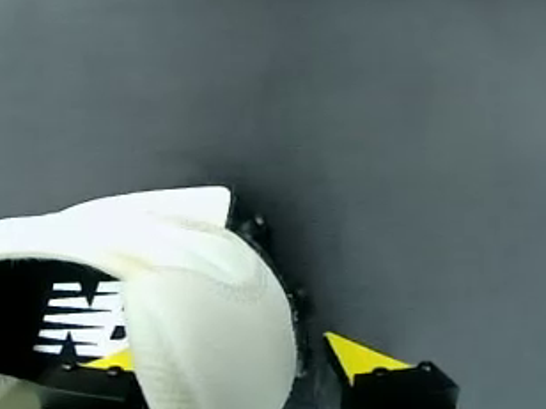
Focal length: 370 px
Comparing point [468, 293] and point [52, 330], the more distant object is point [468, 293].
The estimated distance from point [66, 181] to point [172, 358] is 12.4 cm.
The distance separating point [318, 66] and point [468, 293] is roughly 13.9 cm.
